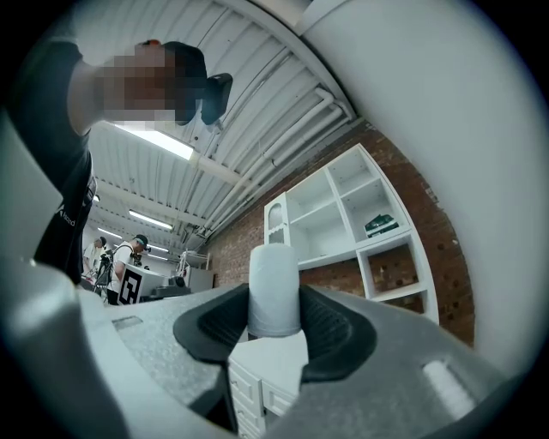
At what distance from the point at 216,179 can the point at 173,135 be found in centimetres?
106.4

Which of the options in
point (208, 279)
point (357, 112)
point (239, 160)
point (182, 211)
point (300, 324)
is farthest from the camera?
point (182, 211)

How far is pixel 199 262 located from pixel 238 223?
7.328 ft

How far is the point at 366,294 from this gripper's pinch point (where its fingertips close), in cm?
62.9

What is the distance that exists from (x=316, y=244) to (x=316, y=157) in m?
1.108

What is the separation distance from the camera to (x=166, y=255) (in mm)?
5191

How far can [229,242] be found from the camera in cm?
260.5

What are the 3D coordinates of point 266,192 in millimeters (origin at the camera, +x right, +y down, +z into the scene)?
(-168, -450, 2127)

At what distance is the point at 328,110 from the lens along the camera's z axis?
114.6cm

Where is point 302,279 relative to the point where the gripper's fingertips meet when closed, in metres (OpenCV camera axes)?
(0.244, 0.493, 1.010)

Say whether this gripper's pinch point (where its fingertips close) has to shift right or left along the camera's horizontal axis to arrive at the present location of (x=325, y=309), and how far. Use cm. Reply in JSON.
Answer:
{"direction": "right", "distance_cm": 3.6}

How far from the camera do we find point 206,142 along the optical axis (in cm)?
163.2

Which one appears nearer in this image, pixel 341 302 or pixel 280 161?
pixel 341 302

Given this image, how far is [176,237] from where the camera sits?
4.330 metres

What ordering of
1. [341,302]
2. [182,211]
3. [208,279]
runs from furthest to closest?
[182,211]
[208,279]
[341,302]

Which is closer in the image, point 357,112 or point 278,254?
point 278,254

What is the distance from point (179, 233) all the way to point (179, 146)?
154.70 inches

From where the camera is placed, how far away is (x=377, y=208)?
0.765m

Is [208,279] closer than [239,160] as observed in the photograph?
No

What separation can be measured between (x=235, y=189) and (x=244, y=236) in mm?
810

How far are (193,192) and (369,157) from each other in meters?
3.043

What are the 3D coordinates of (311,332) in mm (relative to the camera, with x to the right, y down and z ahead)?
(25, 79, 73)

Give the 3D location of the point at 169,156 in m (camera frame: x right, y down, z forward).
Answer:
(-1.833, -1.082, 1.726)

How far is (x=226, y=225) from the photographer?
304.1 centimetres

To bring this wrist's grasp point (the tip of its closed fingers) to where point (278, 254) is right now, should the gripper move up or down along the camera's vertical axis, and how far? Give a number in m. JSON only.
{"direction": "up", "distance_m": 0.026}

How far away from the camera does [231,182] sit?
6.867ft

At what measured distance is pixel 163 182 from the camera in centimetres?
216.6
